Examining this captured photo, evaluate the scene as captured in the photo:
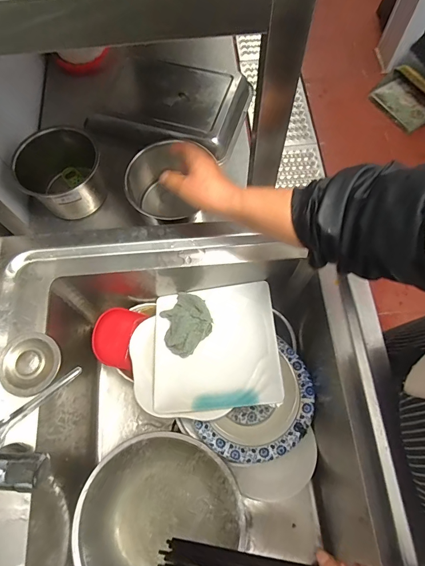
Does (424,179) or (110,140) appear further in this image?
(110,140)

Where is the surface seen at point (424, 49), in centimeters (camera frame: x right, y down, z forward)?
(89.6, -98.6, 149.6)

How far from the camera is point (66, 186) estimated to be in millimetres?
752

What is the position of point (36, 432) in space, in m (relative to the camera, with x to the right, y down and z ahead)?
(-0.231, 0.197, 0.457)

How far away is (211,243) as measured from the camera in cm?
54.2

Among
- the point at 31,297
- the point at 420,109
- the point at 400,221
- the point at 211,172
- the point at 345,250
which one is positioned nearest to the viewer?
the point at 400,221

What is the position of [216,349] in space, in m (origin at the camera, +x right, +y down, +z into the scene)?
(0.007, 0.118, 0.620)

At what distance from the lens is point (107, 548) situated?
0.54 m

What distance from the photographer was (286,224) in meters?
0.42

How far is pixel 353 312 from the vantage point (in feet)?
1.67

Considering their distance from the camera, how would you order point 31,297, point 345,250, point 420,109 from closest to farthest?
point 345,250 → point 31,297 → point 420,109

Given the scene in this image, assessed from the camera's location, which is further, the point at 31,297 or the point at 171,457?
the point at 171,457

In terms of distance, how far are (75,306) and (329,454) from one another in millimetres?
508

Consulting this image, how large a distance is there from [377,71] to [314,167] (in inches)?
26.89

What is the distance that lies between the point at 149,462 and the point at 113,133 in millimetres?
677

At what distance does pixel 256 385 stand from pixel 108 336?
280 millimetres

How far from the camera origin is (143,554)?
52.6 centimetres

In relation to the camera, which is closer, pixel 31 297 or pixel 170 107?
pixel 31 297

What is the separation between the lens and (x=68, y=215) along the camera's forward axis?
28.21 inches

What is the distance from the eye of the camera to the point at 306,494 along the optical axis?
647 mm

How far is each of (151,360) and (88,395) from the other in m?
0.15

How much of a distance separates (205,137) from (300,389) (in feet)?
1.74

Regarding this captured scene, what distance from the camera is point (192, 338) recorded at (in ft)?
1.96
